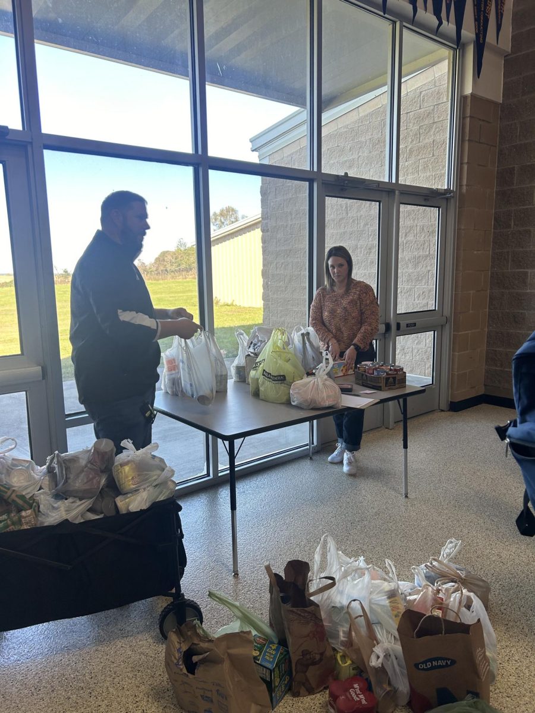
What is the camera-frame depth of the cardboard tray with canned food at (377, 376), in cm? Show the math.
Edges: (354, 372), (406, 380)
Real size across the line of sight ~ 27.8 cm
Size in pixels = sqrt((406 - 354)**2 + (380 - 372)**2) = 53 px
Focal length ~ 520 px
Depth = focal length * real size / size in pixels = 520 * 27.8 / 53 = 272.8 cm
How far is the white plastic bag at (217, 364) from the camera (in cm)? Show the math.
Edges: (210, 332), (224, 392)
Real size across the line of sight ~ 32.5 cm
Size in pixels = sqrt((224 - 210)**2 + (392 - 332)**2) = 62 px
Depth = focal length * real size / size in pixels = 520 * 32.5 / 62 = 272.6 cm
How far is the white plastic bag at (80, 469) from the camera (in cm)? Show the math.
Edges: (45, 466), (112, 466)
Real size across the line of sight ~ 22.8 cm
Size in pixels = 112 - 45 = 67 px
Depth = focal length * real size / size in pixels = 520 * 22.8 / 67 = 177.0 cm
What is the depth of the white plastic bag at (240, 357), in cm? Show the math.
Edges: (240, 329), (238, 382)
Real size across the line of sight ~ 30.2 cm
Size in pixels = sqrt((240 - 238)**2 + (382 - 329)**2) = 53 px
Depth = focal length * real size / size in pixels = 520 * 30.2 / 53 = 296.3 cm
